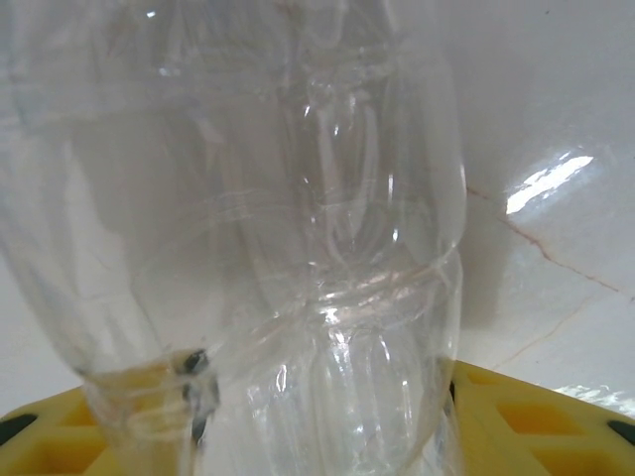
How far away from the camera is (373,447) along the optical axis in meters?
0.12

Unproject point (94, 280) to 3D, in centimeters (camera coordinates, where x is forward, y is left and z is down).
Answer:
(11.9, 6.8, 1.3)

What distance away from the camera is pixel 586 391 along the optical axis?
0.10 meters

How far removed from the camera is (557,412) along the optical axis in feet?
0.23

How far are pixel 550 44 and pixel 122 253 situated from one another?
116mm

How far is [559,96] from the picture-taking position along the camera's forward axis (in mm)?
78

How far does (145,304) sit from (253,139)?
64 mm

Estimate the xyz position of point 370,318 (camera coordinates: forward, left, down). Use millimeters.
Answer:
(104, -15, 22)

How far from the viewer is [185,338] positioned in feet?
0.40

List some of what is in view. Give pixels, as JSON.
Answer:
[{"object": "clear bottle", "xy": [299, 198]}]

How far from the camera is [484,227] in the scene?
9.2cm

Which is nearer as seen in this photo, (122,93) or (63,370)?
(122,93)

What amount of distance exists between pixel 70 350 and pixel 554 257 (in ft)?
0.50

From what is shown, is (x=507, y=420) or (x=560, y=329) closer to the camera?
(x=507, y=420)

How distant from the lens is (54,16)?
8.9cm

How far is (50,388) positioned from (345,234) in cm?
13.2

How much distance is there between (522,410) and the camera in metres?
0.07

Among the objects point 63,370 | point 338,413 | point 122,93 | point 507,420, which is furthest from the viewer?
point 63,370
